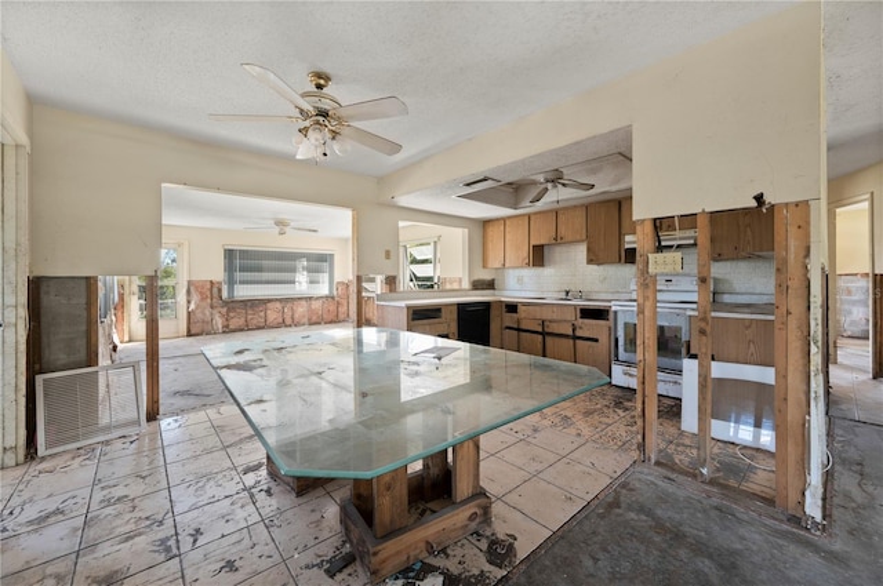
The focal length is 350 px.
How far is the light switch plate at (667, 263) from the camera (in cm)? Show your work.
Opposite edges: (647, 263), (682, 262)
Real size ≈ 20.5 cm
Apparent size = √((682 - 647)² + (263 - 262)²) = 35 px
Depth = focal length · real size / apparent size = 350 · 20.5 / 35 = 205.0 cm
